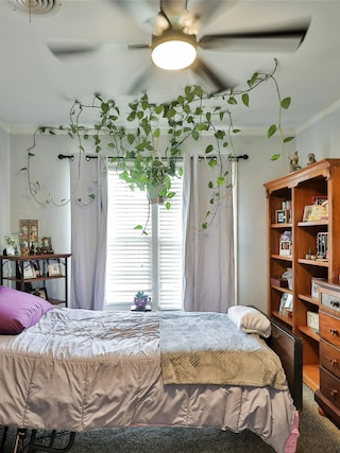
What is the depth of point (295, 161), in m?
3.488
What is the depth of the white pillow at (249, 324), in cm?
229.7
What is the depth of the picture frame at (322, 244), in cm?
299.2
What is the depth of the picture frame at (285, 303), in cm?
366.4
